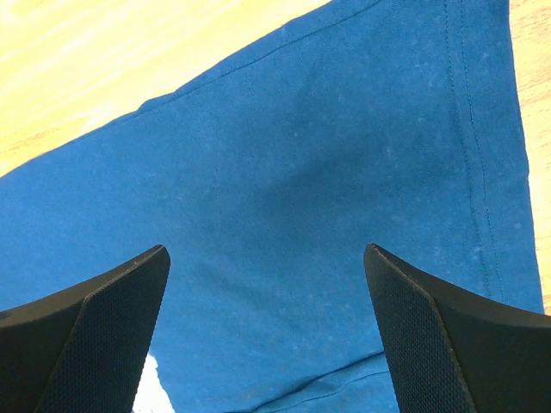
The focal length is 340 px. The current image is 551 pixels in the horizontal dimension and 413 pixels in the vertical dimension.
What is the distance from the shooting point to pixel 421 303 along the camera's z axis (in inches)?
3.56

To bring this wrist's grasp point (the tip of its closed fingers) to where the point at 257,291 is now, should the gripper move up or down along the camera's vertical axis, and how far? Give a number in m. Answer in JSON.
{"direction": "down", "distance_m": 0.035}

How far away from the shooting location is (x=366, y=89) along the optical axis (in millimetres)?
173

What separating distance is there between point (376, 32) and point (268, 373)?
0.746 ft

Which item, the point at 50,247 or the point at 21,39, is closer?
the point at 21,39

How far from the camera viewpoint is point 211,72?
7.35 inches

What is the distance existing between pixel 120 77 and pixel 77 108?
3.8 cm

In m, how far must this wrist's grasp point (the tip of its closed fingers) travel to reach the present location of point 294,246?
0.061

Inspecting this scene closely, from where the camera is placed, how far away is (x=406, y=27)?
0.525 ft

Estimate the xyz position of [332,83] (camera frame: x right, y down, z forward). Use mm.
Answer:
(28, -65, 175)

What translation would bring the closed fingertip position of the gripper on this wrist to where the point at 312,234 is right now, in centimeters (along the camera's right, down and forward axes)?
(2.7, -0.4, 5.4)

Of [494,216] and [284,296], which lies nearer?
[494,216]

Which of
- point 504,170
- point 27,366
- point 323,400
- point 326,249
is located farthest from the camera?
point 323,400

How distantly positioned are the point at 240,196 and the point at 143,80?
3.48 inches

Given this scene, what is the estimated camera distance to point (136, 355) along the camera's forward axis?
11.5cm

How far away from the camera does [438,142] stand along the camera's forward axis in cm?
17.3

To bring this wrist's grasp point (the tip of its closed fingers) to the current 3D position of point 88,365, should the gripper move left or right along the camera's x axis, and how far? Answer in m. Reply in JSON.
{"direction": "left", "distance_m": 0.043}

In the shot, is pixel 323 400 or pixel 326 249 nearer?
pixel 326 249

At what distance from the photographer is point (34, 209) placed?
9.57 inches

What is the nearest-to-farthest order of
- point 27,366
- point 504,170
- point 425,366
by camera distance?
point 27,366 → point 425,366 → point 504,170

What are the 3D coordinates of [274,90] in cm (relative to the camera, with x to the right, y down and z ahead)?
(-0.2, -6.4, 18.2)

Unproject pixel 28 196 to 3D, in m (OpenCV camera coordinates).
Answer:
(-0.179, -0.008, 0.241)

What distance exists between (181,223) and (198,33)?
0.113 meters

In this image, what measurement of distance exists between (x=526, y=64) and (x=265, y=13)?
12.7 centimetres

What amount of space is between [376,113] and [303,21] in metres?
0.059

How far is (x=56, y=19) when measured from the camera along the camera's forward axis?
0.196 m

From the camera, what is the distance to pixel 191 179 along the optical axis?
20.9 centimetres
